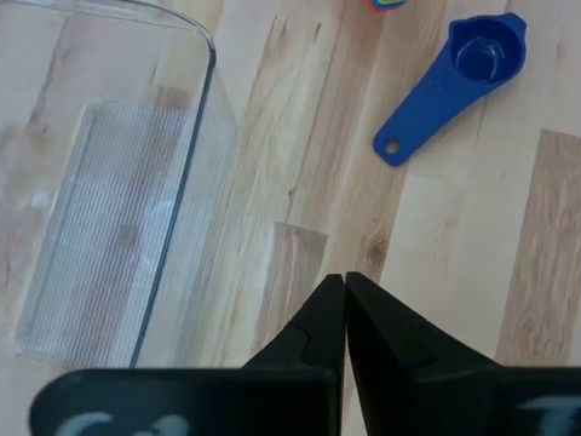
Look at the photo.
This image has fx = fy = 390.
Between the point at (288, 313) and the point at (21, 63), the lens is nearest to the point at (288, 313).
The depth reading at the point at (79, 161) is 317 millimetres.
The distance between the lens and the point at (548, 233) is 265 millimetres.
